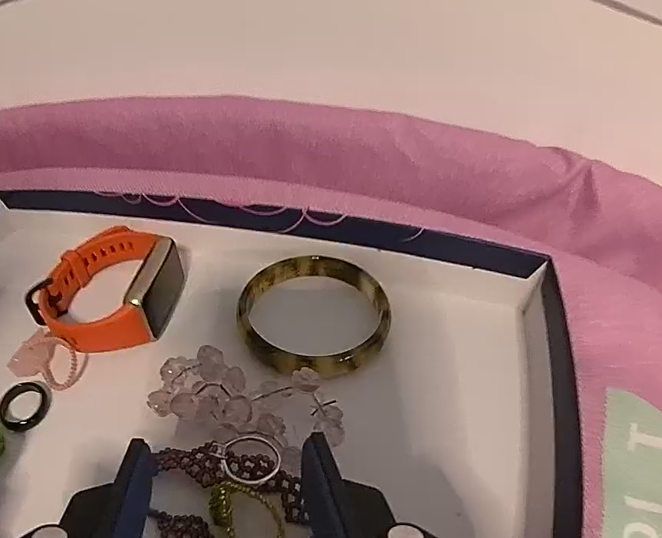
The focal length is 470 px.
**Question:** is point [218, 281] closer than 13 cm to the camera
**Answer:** No.

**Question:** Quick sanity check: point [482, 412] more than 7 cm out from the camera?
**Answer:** Yes.

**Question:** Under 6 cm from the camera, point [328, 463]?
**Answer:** No.

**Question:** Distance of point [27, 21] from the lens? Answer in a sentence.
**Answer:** Seen from the camera, point [27, 21] lies at a depth of 26.3 cm.

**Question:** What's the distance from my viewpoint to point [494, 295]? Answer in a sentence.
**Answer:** The depth of point [494, 295] is 19.8 cm.

